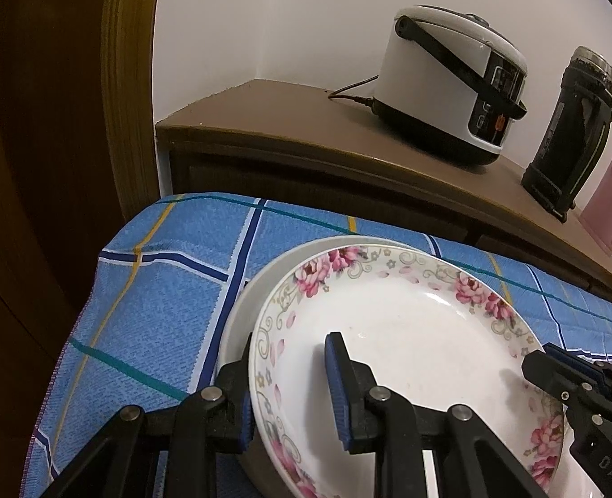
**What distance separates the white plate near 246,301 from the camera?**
5.6 in

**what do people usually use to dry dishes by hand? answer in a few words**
a dish towel

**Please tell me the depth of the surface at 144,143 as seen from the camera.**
8.4 in

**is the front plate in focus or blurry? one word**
focused

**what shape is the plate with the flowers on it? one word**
round

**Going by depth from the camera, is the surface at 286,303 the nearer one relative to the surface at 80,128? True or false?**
true

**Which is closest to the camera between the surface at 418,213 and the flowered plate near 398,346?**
the flowered plate near 398,346

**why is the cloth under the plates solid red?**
it isn't, it's blue with stripes

